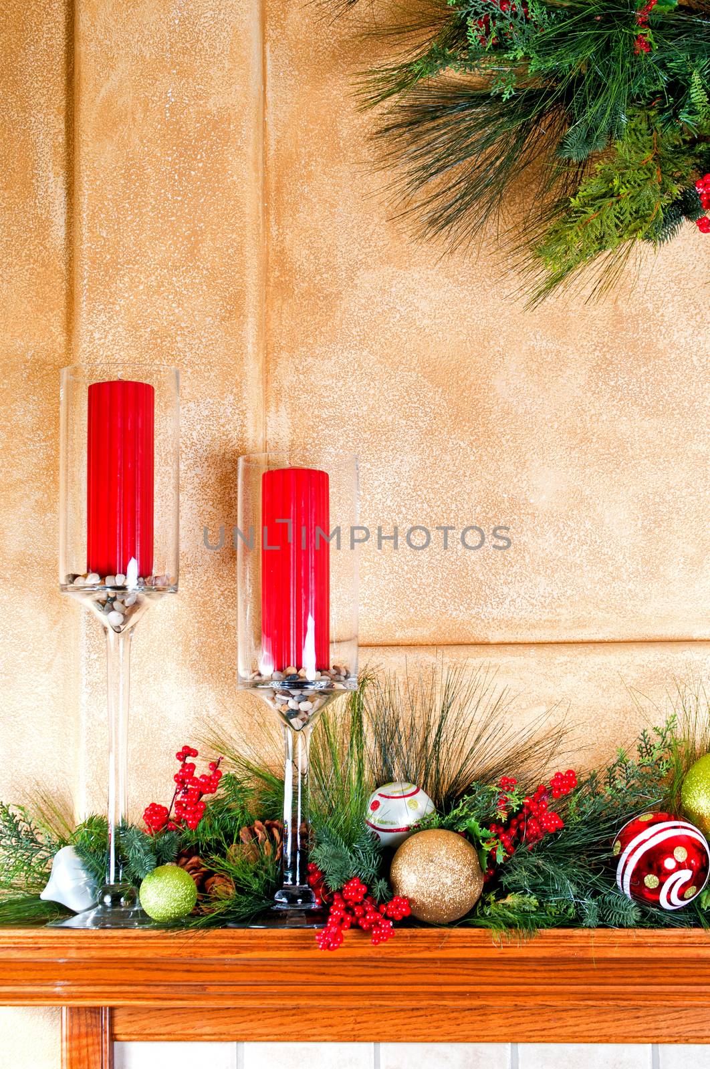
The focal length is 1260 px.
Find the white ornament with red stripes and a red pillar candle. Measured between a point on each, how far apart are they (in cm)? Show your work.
White ornament with red stripes: pixel (397, 812), depth ≈ 134.2 cm
Red pillar candle: pixel (294, 570), depth ≈ 134.6 cm
Offset across the image ≈ 28.1 cm
Depth offset = 134.6 - 134.2 = 0.4 cm
Total distance = sqrt(offset across the image^2 + depth offset^2) = sqrt(28.1^2 + 0.4^2) = 28.1 cm
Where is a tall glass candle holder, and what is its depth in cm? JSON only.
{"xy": [119, 550], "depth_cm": 135.6}
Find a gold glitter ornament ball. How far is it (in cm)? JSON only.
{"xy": [437, 876], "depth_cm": 125.9}
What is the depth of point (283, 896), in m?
1.307
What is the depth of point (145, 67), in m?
1.568
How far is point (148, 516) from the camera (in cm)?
137.5
